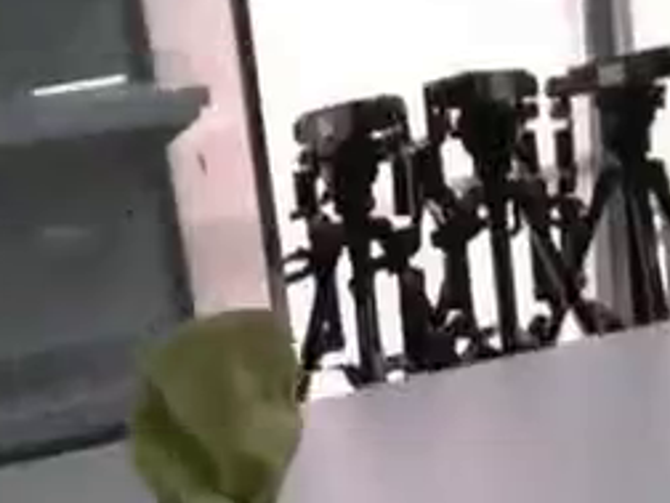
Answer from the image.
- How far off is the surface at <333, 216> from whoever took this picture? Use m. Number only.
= 1.37
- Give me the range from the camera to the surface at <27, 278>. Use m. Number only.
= 1.35
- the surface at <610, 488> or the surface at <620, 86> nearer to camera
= surface at <610, 488>
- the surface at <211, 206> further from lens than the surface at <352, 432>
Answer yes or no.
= Yes
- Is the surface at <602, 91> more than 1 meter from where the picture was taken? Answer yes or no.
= Yes
